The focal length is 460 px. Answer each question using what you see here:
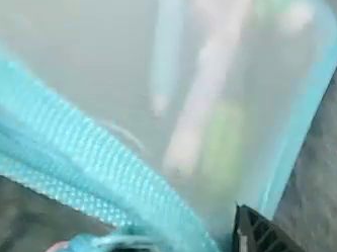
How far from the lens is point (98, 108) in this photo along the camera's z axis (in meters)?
0.22

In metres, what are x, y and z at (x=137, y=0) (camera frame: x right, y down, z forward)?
(-0.015, -0.062, 0.238)

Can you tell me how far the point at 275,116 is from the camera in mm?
218

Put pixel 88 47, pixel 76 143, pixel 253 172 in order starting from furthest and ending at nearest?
pixel 88 47 > pixel 253 172 > pixel 76 143

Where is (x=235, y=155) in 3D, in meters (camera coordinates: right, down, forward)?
(0.031, 0.013, 0.209)

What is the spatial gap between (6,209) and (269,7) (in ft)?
0.52

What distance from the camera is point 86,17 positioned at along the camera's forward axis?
0.23 meters

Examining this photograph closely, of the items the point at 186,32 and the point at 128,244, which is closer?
the point at 128,244

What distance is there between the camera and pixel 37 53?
22.3 centimetres

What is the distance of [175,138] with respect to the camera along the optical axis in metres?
0.21

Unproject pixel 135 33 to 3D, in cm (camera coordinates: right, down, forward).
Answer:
(-1.6, -4.5, 23.2)

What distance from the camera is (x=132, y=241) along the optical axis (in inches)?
4.31

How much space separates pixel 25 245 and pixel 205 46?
123mm

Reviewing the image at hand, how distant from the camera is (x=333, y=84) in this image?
0.25 meters

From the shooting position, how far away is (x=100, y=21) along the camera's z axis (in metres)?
0.23

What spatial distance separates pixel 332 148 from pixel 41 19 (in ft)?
0.52

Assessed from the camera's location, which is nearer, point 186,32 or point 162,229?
point 162,229

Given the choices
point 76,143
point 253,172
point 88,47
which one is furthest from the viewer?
point 88,47

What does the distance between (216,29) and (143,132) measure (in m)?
0.07

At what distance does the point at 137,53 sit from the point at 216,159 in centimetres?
6.5

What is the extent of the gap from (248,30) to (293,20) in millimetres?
27

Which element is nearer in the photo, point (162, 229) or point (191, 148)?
point (162, 229)

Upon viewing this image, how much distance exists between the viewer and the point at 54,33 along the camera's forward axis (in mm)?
227
